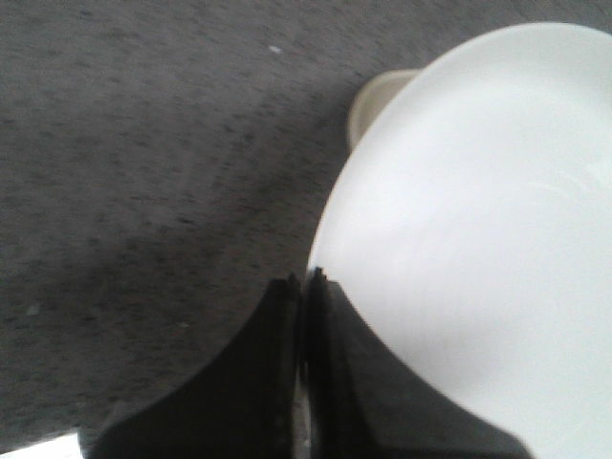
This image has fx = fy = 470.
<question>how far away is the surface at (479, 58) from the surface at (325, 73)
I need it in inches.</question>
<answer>4.5 in</answer>
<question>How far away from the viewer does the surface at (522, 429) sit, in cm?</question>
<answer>17.1 cm</answer>
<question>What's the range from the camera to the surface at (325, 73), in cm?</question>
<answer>25.6 cm</answer>
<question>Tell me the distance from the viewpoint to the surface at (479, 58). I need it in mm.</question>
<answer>153 mm</answer>
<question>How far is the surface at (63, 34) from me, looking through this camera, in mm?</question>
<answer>220 mm</answer>
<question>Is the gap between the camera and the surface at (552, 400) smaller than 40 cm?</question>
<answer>Yes</answer>
